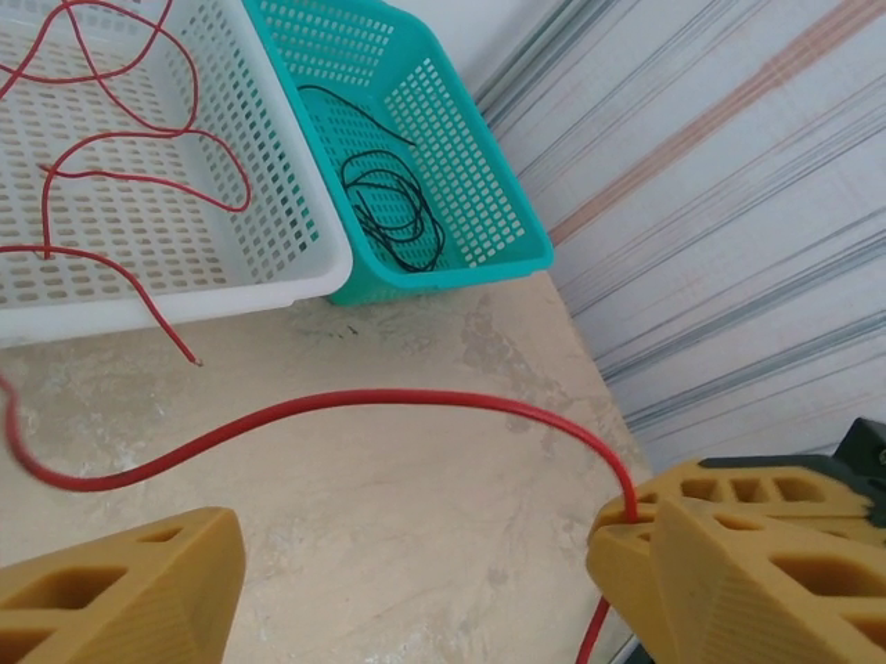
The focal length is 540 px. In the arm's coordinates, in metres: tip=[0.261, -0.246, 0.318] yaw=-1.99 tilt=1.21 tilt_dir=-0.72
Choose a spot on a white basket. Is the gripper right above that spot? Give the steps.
White basket: at (208, 262)
Going straight down, the gripper lands at: (93, 661)
Error right in the image ~ -0.016 m (measured parallel to the ground, though from here the point appears right of the landing spot)
Error up in the image ~ 0.272 m
Image right, in the arm's axes = (cos(yaw), sin(yaw)) = (cos(-1.99), sin(-1.99)) = (-0.407, -0.913)
Image up, in the arm's axes = (-sin(yaw), cos(yaw)) = (0.913, -0.407)
Move = error right * image right + error up * image up = -0.016 * (-0.407, -0.913) + 0.272 * (0.913, -0.407) = (0.255, -0.096) m
Goal = tip + move = (0.261, -0.246) + (0.255, -0.096) = (0.516, -0.342) m
Length of the move = sqrt(0.255**2 + (-0.096)**2) = 0.272 m
Lined up (within 0.02 m)? 0.272 >= 0.02, so no
